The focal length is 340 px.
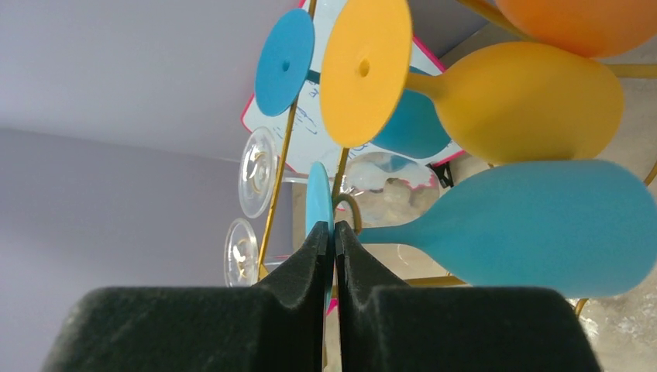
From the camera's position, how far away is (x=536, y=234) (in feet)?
0.525

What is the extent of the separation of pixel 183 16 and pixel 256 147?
1.125 feet

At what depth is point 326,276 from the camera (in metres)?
0.108

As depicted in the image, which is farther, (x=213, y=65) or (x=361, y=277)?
(x=213, y=65)

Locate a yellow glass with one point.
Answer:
[527, 101]

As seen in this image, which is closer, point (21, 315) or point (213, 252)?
point (21, 315)

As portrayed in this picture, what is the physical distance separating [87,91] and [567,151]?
0.788 metres

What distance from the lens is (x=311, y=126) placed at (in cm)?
60.0

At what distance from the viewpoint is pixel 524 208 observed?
163 mm

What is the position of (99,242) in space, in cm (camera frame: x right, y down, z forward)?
(-57.9, 12.6, 81.8)

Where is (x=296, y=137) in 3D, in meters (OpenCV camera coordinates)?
(-0.074, -0.103, 0.645)

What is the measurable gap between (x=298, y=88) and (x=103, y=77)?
578 millimetres

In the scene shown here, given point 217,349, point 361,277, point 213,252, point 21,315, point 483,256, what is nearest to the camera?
point 217,349

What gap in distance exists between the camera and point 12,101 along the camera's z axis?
2.194 feet

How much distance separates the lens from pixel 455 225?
0.557 ft

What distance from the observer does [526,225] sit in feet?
0.529

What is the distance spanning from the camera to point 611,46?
17.4 cm

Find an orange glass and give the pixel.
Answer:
(576, 18)

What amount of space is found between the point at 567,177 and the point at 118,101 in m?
0.791
